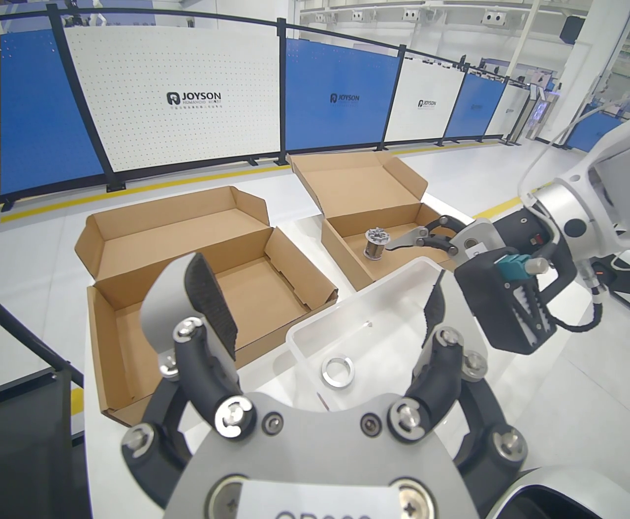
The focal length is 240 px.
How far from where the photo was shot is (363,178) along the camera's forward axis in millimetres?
682

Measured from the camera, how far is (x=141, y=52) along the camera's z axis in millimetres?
1370

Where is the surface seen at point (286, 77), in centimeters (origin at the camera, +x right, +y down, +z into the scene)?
(-22.6, -145.3, 180.2)

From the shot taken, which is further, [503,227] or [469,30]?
[469,30]

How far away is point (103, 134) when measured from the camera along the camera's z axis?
1553mm

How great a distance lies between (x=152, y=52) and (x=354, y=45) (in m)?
1.597

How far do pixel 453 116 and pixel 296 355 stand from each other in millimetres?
3778

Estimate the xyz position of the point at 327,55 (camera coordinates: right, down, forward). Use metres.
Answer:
(0.100, -1.653, 1.812)

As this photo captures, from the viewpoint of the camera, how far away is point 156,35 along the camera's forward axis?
1.347 m

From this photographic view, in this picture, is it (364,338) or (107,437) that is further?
(364,338)

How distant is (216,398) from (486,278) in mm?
167

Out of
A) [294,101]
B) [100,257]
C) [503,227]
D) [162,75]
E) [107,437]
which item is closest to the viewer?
[503,227]

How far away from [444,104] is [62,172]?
375.6 centimetres

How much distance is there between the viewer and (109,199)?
166.0 centimetres

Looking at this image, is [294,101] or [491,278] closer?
[491,278]

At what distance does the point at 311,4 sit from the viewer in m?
4.156

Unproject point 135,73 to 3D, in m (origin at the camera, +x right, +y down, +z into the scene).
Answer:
(-1.177, -1.232, 1.433)

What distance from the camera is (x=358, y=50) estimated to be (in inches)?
74.87

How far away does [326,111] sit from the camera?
6.919 ft

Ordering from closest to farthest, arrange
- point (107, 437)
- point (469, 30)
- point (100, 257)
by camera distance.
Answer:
point (107, 437), point (100, 257), point (469, 30)

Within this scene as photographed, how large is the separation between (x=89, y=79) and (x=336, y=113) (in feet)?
6.022

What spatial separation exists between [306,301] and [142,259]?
1.096ft

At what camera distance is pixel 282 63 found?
1.732 m
